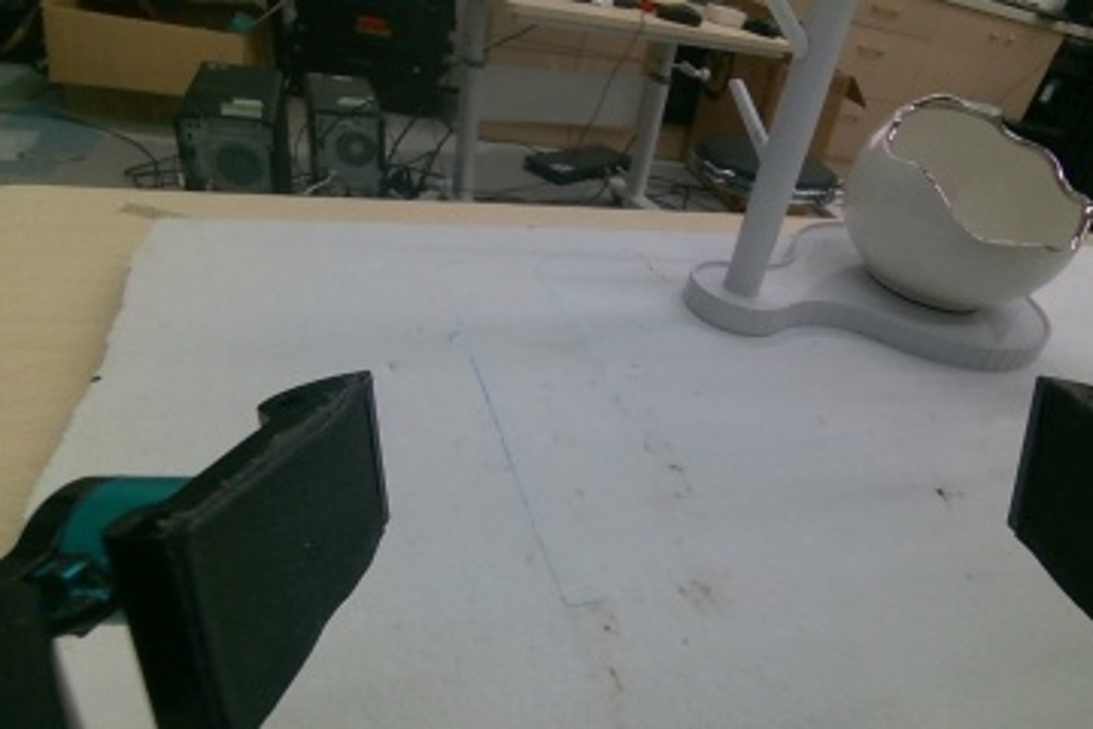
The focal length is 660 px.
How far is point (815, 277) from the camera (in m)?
0.397
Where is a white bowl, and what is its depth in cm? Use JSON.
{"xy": [942, 256], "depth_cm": 35.8}
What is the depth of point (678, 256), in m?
0.414
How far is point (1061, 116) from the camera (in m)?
3.423
